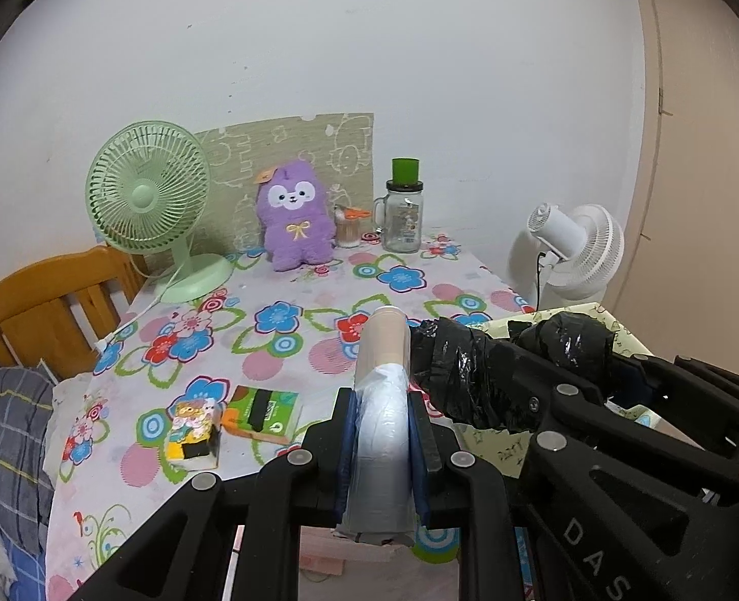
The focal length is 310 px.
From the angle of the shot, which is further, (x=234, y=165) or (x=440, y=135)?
(x=440, y=135)

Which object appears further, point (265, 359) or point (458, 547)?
point (265, 359)

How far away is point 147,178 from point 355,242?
44.0cm

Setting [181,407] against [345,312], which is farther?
[345,312]

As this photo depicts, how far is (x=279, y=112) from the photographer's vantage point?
1.808 ft

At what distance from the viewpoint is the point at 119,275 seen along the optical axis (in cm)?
55.9

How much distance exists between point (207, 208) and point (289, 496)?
0.69 m

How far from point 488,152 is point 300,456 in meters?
0.84

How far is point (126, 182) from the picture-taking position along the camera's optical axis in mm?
335

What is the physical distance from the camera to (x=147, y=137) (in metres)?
0.33

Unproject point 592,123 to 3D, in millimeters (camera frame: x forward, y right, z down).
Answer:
(712, 724, -599)

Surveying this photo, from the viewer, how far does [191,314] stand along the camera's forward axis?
18.53 inches

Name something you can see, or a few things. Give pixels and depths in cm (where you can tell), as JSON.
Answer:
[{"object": "wooden chair", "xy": [53, 303]}, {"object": "glass jar", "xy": [403, 213]}, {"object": "flowered tablecloth", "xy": [282, 328], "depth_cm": 43.5}, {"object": "green-orange tissue pack", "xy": [264, 412], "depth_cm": 28.1}, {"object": "small cup", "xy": [348, 226], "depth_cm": 64.1}, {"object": "purple plush toy", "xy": [295, 221], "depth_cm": 56.2}]

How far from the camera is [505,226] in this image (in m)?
0.85

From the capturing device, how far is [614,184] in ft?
2.81

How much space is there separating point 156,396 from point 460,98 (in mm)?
837

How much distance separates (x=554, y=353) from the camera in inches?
4.02

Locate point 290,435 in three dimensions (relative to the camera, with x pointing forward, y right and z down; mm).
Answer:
(274, -77, 128)
